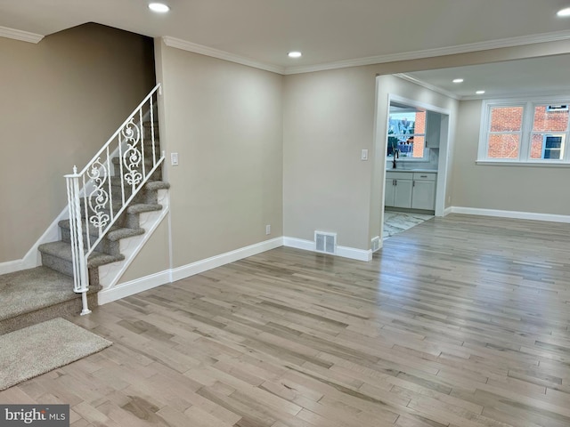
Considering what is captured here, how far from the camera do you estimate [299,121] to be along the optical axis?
5113mm

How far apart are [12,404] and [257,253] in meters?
3.25

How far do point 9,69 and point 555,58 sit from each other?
18.5 ft

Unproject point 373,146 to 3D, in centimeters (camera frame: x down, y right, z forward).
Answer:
(-81, 106, 463)

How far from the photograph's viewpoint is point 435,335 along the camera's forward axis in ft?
9.54

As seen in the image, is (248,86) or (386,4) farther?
(248,86)

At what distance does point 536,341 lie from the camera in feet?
9.31

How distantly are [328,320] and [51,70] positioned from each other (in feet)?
11.4

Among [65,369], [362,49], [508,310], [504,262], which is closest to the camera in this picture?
[65,369]

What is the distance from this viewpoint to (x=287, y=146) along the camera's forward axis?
5.29m

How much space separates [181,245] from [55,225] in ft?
4.10

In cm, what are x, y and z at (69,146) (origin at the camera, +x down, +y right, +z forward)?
(-69, -219, 394)

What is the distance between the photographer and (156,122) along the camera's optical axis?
463 cm

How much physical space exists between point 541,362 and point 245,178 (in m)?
3.42

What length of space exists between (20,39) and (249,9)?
2.19m

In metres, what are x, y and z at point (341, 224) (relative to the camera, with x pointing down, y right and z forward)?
(0.14, 0.73, 4.96)

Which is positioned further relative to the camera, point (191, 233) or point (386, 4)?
point (191, 233)

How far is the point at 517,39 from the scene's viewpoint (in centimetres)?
350

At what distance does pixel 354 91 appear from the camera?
4617mm

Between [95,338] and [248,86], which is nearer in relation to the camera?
[95,338]

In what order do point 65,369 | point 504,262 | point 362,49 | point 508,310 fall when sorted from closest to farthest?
point 65,369 → point 508,310 → point 362,49 → point 504,262

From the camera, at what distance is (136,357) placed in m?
2.58

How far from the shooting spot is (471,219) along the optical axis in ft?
25.0
